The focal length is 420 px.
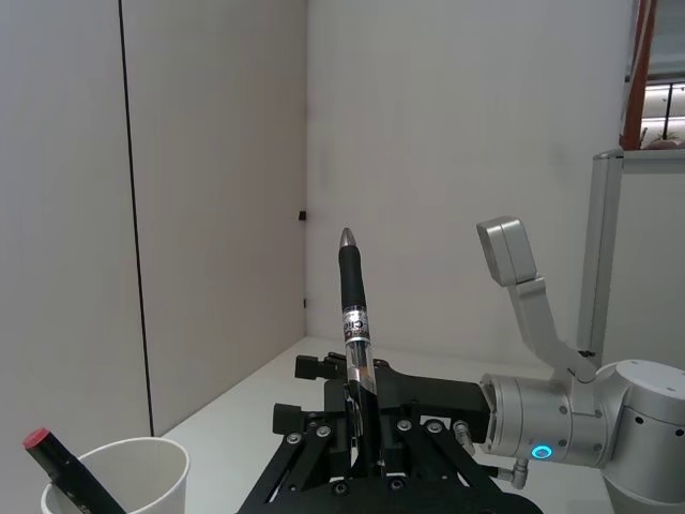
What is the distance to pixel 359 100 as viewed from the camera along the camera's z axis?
2.619 feet

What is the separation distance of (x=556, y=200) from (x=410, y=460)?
69.5 cm

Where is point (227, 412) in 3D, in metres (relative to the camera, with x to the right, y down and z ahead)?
(-0.168, 0.233, 0.604)

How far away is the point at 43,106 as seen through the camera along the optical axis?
37.9cm

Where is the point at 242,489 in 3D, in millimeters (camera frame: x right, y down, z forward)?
(-109, 255, 447)

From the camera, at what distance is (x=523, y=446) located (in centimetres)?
29.1

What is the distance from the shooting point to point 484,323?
0.80m

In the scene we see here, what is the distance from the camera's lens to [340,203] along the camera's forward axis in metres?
0.84

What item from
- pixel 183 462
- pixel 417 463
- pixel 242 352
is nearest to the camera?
pixel 417 463

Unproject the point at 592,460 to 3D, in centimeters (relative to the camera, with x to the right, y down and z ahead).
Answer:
(17.5, 14.8, 29.5)

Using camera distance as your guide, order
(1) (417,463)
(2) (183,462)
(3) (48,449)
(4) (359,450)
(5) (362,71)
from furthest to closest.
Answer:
1. (5) (362,71)
2. (2) (183,462)
3. (3) (48,449)
4. (4) (359,450)
5. (1) (417,463)

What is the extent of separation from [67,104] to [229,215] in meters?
0.27

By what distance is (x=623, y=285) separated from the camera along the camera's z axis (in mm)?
694

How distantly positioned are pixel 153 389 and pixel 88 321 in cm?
13.7

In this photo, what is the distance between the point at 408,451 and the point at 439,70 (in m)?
0.73

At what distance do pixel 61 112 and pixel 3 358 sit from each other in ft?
0.75

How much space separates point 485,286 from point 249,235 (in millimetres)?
437

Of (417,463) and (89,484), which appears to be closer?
(417,463)

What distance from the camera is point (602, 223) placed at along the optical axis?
0.68m

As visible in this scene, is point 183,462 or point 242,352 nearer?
point 183,462

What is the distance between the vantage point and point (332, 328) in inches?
35.26

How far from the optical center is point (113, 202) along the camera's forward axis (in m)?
0.46
